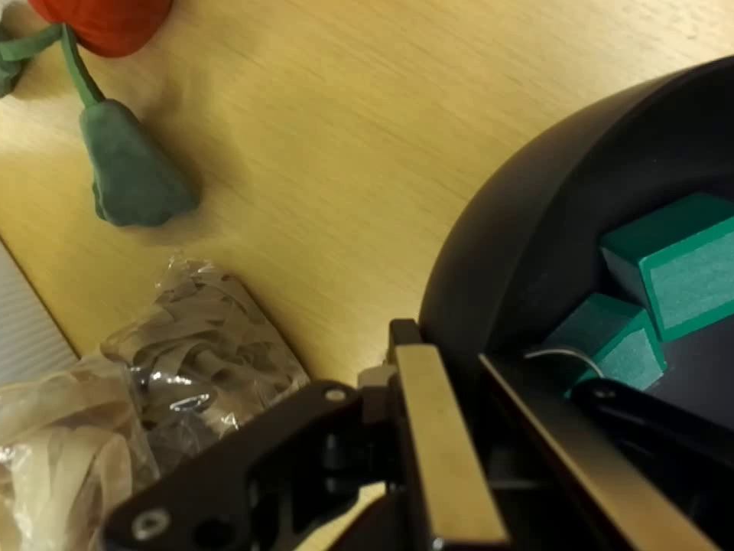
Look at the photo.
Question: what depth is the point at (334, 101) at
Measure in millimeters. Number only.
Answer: 321

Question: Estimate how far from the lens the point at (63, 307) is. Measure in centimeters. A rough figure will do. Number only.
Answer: 39

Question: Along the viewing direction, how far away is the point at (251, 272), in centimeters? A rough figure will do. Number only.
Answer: 36

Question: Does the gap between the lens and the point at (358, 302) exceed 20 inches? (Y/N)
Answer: N.

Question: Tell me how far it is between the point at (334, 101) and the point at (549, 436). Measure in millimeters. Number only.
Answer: 259

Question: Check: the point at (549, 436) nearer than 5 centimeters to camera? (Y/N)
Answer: N.

